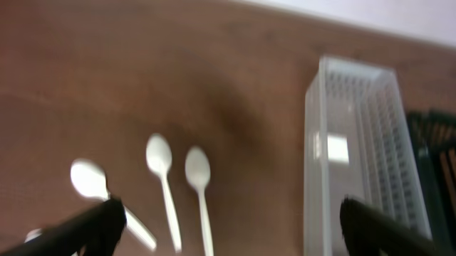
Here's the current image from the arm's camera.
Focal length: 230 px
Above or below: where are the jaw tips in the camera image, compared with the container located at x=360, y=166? The jaw tips appear below the container located at x=360, y=166 in the camera image.
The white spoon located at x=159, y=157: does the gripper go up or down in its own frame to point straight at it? For pointing at the white spoon located at x=159, y=157, the required vertical shift in gripper coordinates is down.
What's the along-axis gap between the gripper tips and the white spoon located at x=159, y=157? 9 in forward.
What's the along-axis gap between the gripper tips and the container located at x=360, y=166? 10 in forward.
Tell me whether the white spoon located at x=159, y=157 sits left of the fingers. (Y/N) Y
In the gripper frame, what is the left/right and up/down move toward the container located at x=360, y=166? The in-plane displacement from the gripper axis to the container located at x=360, y=166 amounts to 9 in right and 6 in down.
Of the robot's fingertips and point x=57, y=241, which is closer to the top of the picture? The robot's fingertips are closer to the top edge than point x=57, y=241.
